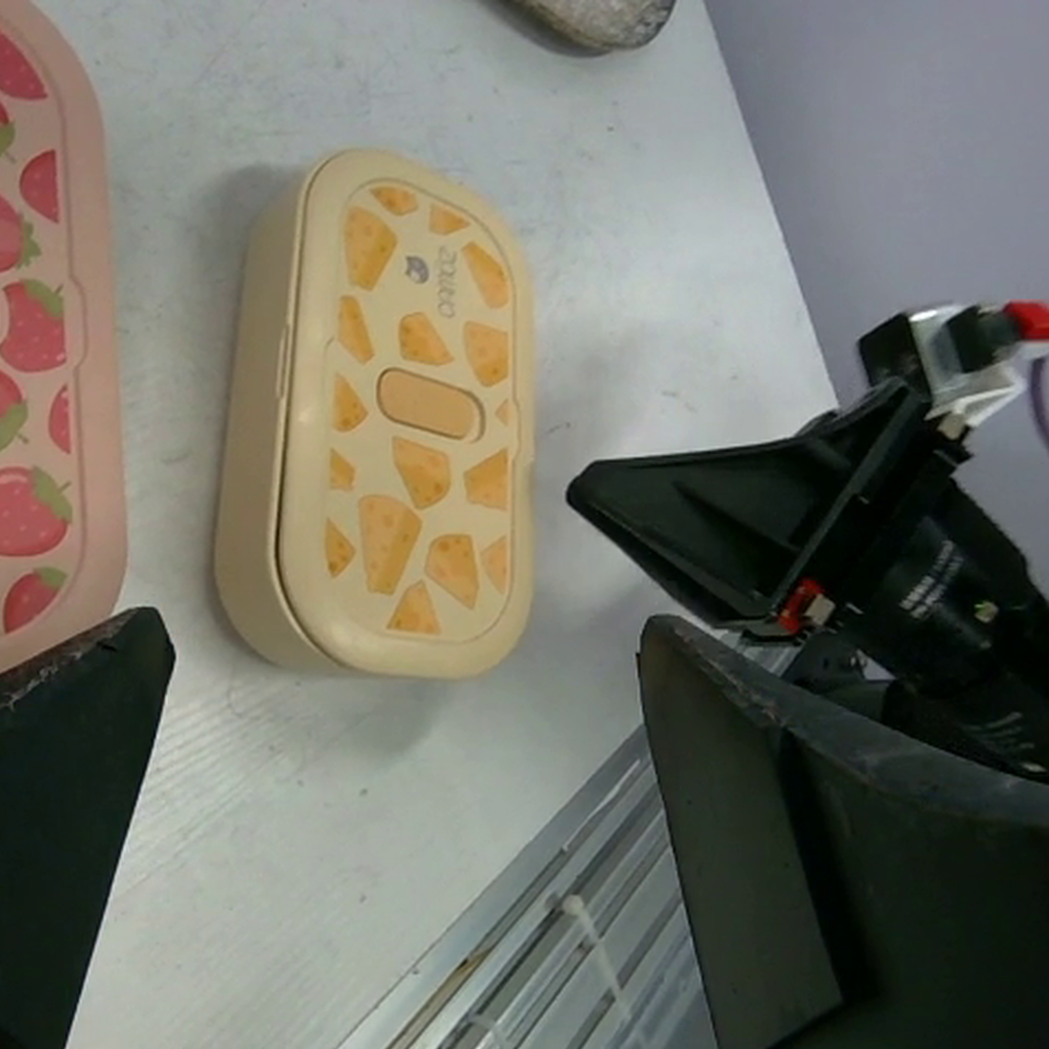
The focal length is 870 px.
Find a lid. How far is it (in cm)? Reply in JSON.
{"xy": [410, 423], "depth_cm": 29.2}
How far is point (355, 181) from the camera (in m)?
0.293
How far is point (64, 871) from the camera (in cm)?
11.1
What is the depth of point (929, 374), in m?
0.331
